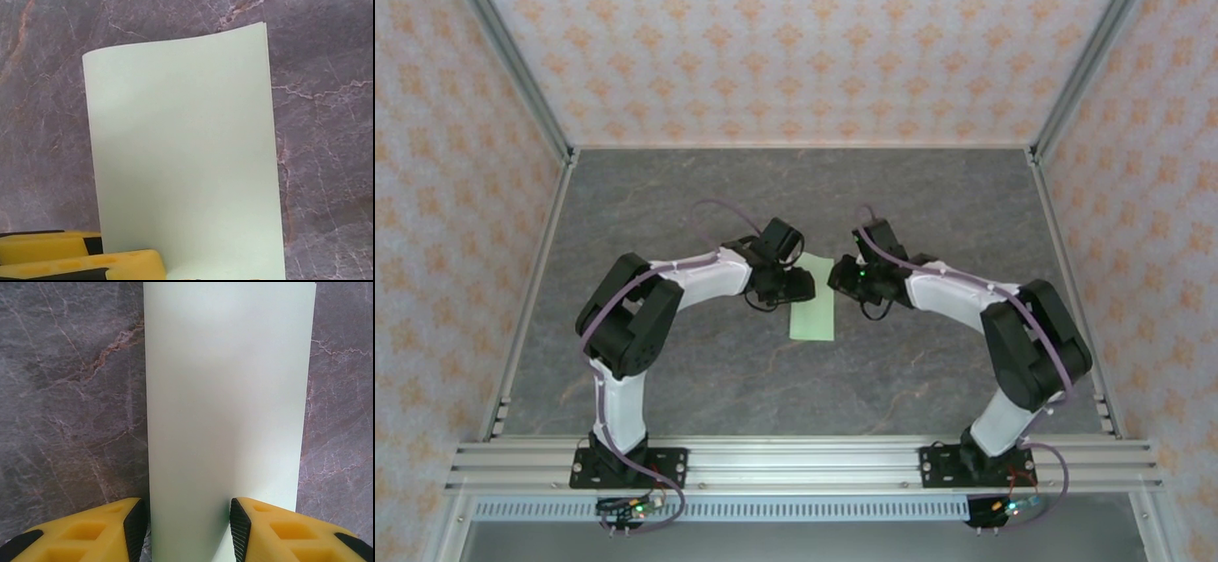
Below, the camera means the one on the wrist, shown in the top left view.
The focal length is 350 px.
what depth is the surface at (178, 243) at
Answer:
0.157 metres, roughly.
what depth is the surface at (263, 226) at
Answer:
0.135 metres, roughly.
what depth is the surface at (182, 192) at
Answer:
0.156 metres, roughly.
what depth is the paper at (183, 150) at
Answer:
0.156 metres, roughly.
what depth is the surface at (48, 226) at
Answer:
0.231 metres, roughly.
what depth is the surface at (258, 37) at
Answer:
0.135 metres, roughly.
